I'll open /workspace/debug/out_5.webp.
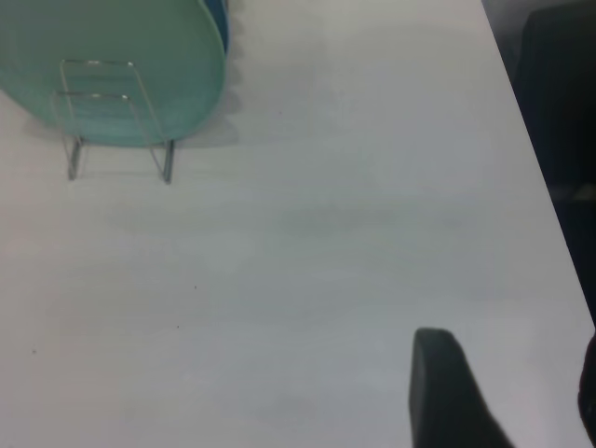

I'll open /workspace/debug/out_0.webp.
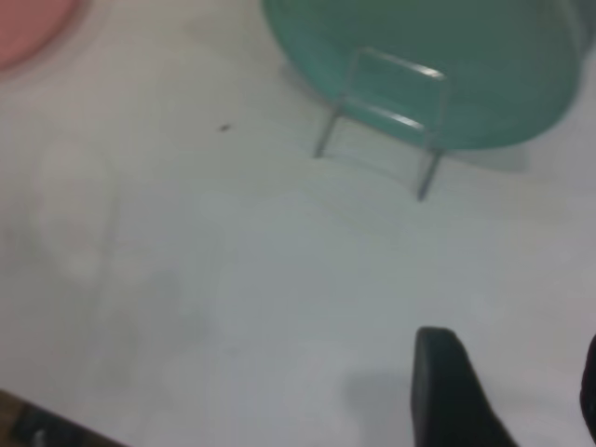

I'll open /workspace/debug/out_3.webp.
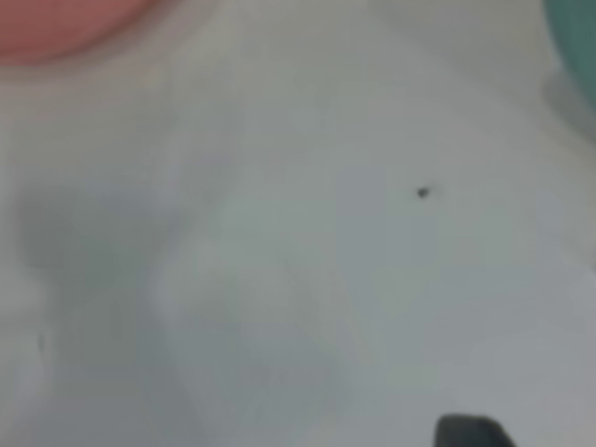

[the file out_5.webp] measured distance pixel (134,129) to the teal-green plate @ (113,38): 0.090 m
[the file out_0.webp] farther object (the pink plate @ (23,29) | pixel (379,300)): the pink plate @ (23,29)
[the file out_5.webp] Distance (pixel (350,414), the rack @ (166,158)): 0.282 m
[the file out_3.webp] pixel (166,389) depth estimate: 0.405 m
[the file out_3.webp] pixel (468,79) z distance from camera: 0.425 m
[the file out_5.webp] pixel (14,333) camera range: 0.437 m
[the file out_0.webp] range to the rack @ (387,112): 0.427 m
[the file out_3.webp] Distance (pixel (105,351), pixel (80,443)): 0.041 m
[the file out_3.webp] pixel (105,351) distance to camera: 0.416 m
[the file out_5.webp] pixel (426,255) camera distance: 0.489 m
